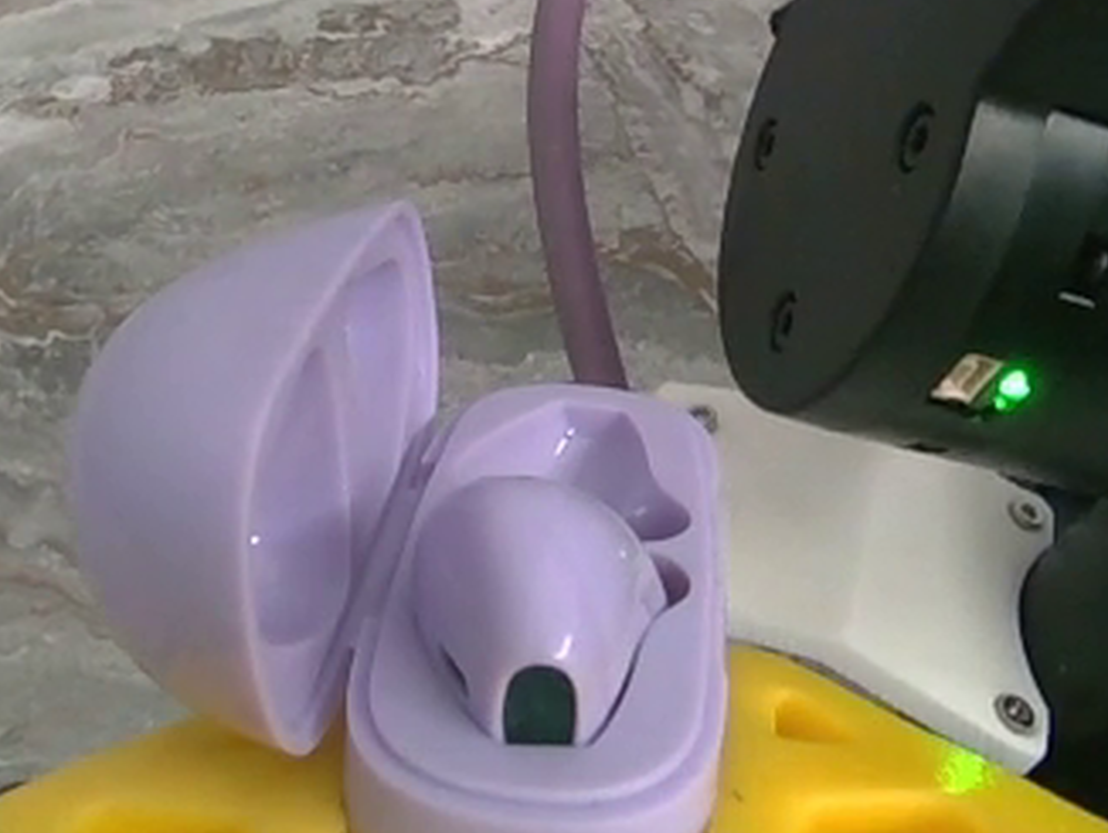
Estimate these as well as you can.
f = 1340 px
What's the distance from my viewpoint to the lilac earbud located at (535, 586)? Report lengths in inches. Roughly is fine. That's 3in.
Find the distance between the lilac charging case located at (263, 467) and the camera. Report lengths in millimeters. Depth: 65mm.
